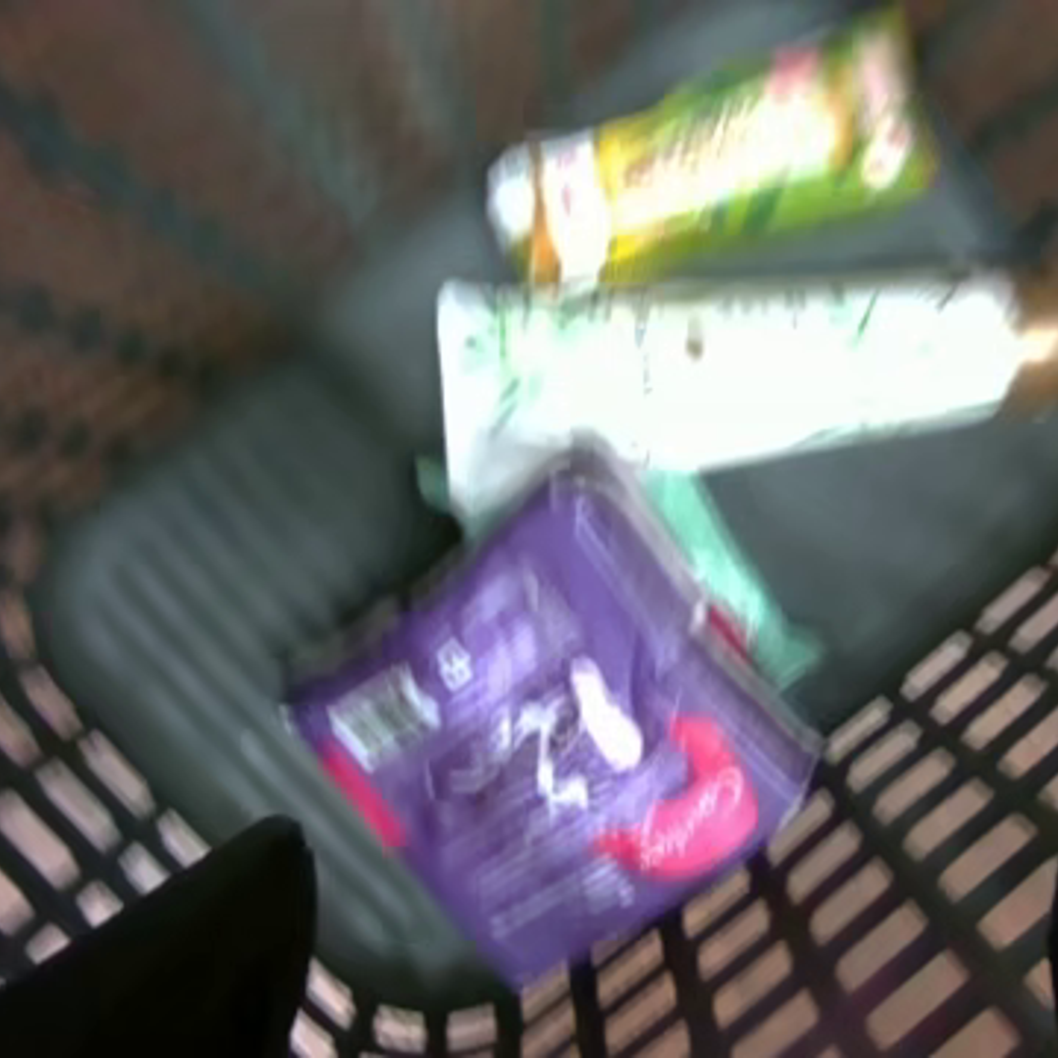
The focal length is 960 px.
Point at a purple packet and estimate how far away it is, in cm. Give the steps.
Location: (551, 733)
Edge pixels: (441, 579), (692, 894)
Size in the image = sqrt((692 - 441)^2 + (894 - 579)^2) = 403 px
Real size: about 12.0 cm
Depth = focal length * real size / size in the image = 960 * 12.0 / 403 = 28.6 cm
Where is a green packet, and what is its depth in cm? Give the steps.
Location: (786, 145)
Edge pixels: (492, 222), (915, 99)
Size in the image = sqrt((915 - 492)^2 + (222 - 99)^2) = 441 px
Real size: about 14.3 cm
Depth = focal length * real size / size in the image = 960 * 14.3 / 441 = 31.1 cm
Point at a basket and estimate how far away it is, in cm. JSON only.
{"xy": [72, 192], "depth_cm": 18.2}
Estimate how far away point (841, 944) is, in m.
0.262
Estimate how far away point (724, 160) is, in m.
0.295
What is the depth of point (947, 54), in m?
0.310
